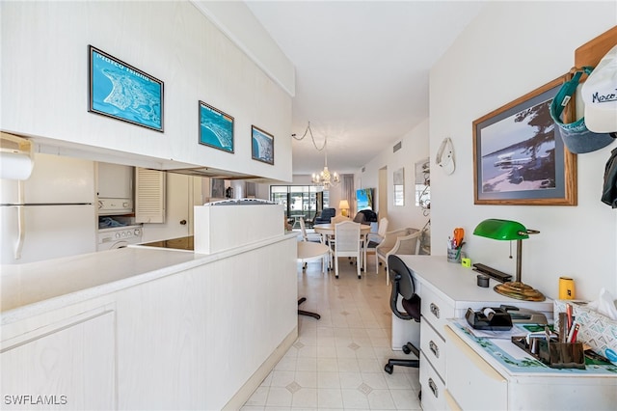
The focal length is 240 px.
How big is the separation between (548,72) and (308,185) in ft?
33.2

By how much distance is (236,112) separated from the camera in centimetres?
161

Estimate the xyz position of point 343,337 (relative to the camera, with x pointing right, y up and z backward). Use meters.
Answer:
(0.34, -1.27, -2.32)

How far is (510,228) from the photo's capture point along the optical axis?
1.16 meters

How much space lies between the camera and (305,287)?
370 cm

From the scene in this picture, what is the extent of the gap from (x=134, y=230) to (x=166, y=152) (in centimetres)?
218

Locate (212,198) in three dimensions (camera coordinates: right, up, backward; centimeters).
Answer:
(-121, 9, -302)

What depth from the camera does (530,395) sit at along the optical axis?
74 centimetres

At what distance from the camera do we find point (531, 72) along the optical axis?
1.29m

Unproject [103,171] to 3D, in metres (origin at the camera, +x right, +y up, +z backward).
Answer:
(-2.10, 0.35, -2.46)

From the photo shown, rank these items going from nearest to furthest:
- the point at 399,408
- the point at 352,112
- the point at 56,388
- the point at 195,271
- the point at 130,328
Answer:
the point at 56,388, the point at 130,328, the point at 195,271, the point at 399,408, the point at 352,112

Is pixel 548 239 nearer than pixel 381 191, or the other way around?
pixel 548 239

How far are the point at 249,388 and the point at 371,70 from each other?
115 inches

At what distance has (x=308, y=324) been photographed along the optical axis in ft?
8.43

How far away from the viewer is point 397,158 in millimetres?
5172

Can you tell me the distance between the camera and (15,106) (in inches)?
26.1

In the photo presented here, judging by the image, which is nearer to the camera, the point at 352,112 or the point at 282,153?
the point at 282,153

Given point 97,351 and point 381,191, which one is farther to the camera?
point 381,191

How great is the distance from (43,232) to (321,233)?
3792mm

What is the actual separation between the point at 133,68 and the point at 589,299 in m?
2.10

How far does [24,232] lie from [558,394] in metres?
2.87

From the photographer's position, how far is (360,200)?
888 centimetres

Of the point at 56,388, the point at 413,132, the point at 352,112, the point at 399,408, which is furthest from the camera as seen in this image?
the point at 413,132
